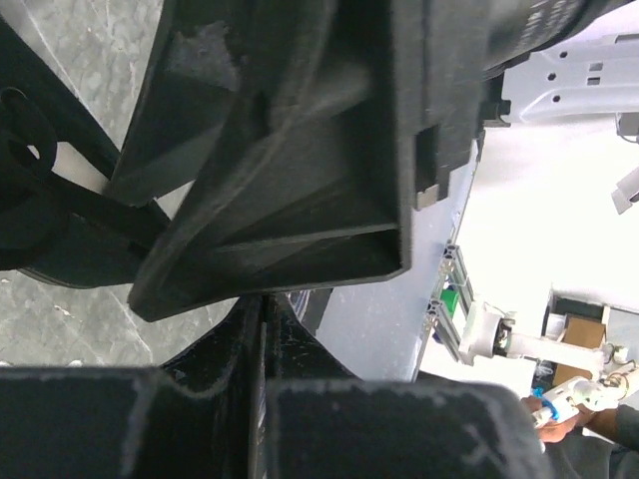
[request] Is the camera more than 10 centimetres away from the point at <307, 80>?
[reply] No
